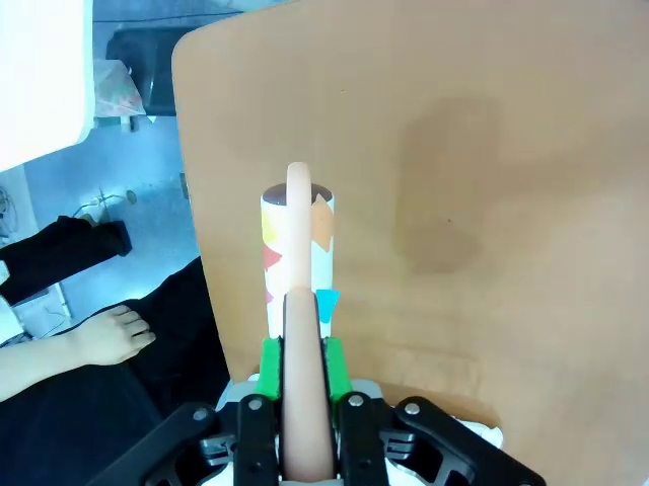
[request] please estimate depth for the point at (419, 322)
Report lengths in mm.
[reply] 341
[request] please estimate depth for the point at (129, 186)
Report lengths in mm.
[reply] 1590
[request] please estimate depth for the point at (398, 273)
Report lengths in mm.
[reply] 330
